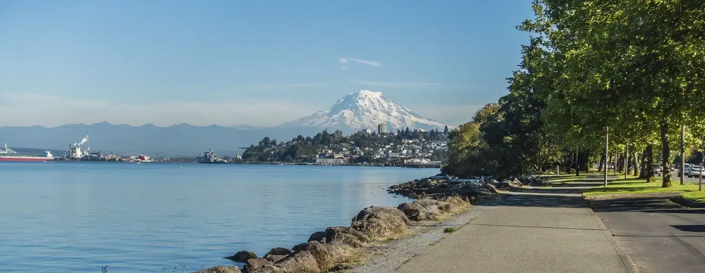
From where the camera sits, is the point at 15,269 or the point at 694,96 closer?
the point at 15,269

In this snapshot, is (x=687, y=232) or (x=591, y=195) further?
(x=591, y=195)

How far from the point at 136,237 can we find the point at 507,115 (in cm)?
5215

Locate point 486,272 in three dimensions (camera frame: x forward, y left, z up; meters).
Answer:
(11.56, -2.16, -2.19)

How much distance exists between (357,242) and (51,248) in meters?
13.5

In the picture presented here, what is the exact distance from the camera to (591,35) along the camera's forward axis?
2934cm

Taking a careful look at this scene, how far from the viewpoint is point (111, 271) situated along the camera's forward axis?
18969 mm

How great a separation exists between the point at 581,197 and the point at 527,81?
751cm

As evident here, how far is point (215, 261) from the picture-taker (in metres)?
20.2

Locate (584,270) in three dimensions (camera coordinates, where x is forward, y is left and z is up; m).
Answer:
(11.98, -3.87, -2.23)

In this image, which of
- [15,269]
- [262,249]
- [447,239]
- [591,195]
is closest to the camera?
[447,239]

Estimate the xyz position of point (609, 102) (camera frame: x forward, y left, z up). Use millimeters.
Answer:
(25219, -9017, 1190)

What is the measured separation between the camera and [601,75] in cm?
2503

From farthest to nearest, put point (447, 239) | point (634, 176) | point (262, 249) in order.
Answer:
point (634, 176) > point (262, 249) > point (447, 239)

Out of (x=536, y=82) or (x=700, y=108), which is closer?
(x=700, y=108)

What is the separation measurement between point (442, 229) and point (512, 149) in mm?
55660

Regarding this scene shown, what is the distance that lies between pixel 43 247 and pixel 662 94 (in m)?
21.2

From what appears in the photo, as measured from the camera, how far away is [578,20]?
34594mm

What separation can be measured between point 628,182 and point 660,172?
33517mm

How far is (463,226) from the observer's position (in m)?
19.2

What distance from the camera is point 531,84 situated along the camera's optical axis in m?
37.8

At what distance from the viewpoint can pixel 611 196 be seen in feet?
111

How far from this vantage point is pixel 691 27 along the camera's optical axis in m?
24.3
